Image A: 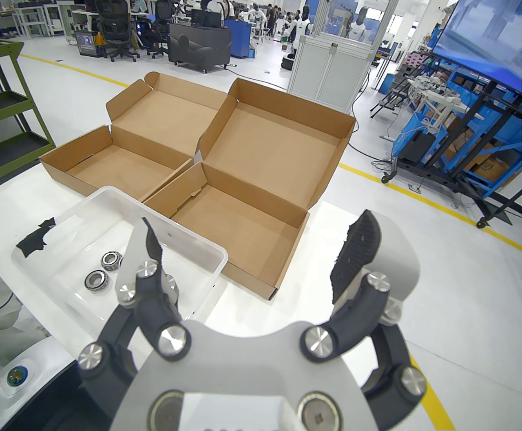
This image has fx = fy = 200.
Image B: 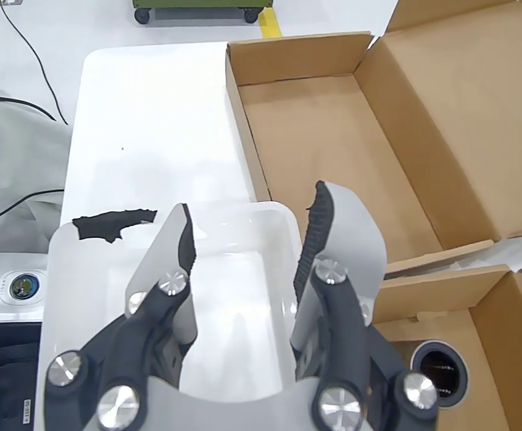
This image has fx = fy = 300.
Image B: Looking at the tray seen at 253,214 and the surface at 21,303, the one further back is the surface at 21,303.
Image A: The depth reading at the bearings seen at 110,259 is 15.1 inches.
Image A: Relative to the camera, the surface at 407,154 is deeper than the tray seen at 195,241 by 60.6 inches.
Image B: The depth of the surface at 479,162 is 12.5 inches.
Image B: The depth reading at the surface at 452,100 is 13.7 inches.
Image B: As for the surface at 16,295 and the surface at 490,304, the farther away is the surface at 16,295.
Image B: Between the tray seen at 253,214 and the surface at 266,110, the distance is 8.4 inches.
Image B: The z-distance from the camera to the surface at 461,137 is 13.0 inches.
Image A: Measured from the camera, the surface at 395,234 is 3.2 inches away.
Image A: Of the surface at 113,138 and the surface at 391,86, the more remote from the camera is the surface at 391,86.
